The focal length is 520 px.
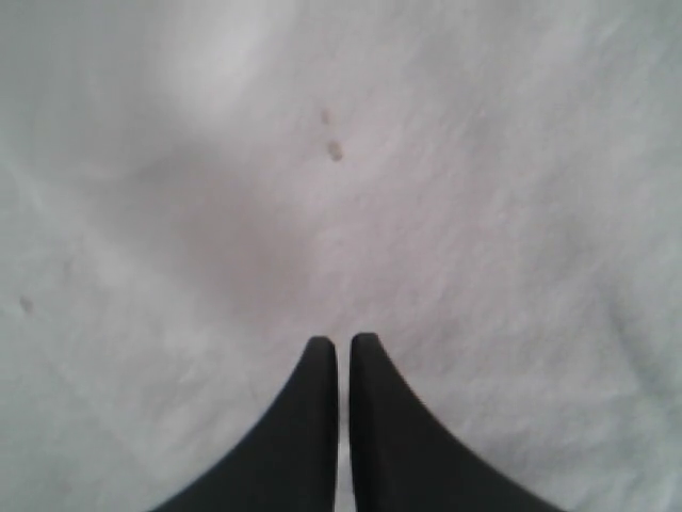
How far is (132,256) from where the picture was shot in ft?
0.46

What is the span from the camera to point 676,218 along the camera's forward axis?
0.11 m

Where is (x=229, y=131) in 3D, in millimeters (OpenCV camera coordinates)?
(-27, -25, 130)

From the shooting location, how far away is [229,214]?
0.440ft

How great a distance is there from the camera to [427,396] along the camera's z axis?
131 mm

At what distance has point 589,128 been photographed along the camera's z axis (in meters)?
0.11

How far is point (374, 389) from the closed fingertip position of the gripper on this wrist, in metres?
0.03

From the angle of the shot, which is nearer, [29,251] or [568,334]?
[568,334]

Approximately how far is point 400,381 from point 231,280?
0.06 m

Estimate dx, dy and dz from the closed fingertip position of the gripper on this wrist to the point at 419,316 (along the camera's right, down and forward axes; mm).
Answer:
(20, -12, 7)

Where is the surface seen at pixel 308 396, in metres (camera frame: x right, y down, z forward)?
(-0.005, 0.027, 0.089)

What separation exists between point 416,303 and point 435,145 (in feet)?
0.12

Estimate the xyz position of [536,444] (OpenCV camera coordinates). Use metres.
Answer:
(0.047, 0.050, 0.127)

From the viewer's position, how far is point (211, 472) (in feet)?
0.23

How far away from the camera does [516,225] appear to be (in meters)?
0.12

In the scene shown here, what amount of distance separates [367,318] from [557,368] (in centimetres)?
4.5

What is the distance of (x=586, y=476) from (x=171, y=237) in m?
0.12

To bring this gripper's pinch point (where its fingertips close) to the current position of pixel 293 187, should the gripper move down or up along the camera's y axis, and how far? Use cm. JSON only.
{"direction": "up", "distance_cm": 4.3}

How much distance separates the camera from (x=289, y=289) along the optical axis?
0.13 meters

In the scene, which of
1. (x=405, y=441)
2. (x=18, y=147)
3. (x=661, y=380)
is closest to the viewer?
(x=405, y=441)

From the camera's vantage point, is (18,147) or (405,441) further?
(18,147)

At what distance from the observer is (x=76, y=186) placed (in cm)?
14.2

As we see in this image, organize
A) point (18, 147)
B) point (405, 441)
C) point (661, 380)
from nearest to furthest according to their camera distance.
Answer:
point (405, 441) → point (661, 380) → point (18, 147)

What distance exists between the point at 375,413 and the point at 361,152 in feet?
0.20

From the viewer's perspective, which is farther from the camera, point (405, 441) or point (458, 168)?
point (458, 168)

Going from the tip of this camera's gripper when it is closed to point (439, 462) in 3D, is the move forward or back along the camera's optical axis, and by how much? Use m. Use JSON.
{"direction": "back", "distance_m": 0.049}

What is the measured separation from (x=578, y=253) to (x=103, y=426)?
0.14 meters
